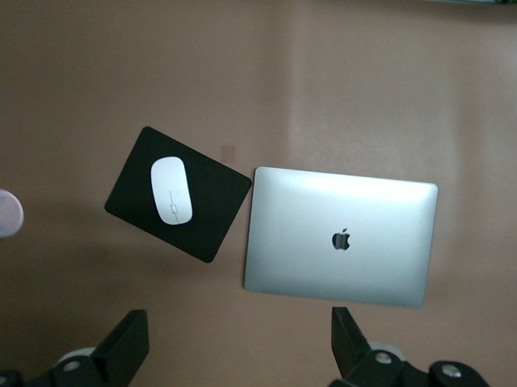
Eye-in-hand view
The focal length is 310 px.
From one end to the other, the laptop is roughly 30 cm.
In reality, the laptop is 21 cm wide.
